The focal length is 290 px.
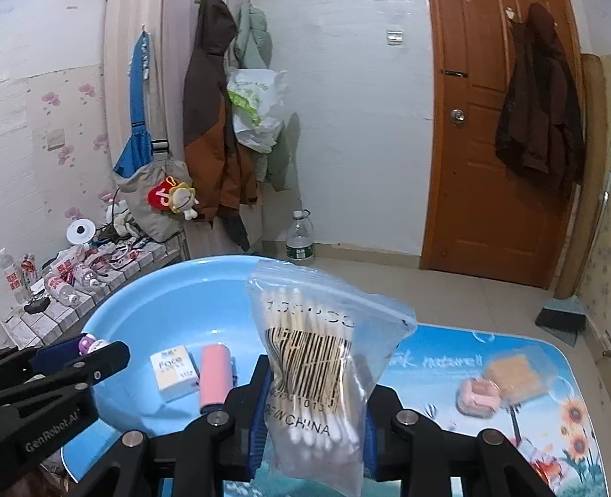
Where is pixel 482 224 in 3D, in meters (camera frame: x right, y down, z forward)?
(0.973, -0.161, 1.385)

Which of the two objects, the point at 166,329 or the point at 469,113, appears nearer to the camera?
the point at 166,329

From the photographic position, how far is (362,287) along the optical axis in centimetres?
147.1

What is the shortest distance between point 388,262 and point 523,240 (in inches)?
33.37

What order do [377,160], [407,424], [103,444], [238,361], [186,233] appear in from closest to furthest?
1. [407,424]
2. [103,444]
3. [238,361]
4. [186,233]
5. [377,160]

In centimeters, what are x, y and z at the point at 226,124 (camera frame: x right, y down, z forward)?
(-28.8, -46.6, 97.2)

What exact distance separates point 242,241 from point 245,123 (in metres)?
0.63

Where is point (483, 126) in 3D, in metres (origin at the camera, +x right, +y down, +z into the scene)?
(0.895, -0.659, 1.181)

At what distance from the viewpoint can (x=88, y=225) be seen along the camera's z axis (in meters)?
0.99

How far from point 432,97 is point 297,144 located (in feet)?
2.58

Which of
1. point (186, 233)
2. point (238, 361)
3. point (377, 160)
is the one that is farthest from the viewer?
point (377, 160)

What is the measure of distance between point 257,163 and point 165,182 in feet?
1.44

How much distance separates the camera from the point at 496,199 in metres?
1.30

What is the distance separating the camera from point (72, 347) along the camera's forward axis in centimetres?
14.7

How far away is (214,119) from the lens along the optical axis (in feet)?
3.07

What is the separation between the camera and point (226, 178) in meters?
1.09

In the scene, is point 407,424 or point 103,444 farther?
point 103,444

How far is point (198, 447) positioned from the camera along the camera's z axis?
56mm

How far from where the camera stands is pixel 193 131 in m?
0.96

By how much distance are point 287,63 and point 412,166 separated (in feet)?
2.95

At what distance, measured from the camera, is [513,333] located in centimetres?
104.8

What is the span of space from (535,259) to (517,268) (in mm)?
136

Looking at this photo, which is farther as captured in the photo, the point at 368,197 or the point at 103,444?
the point at 368,197
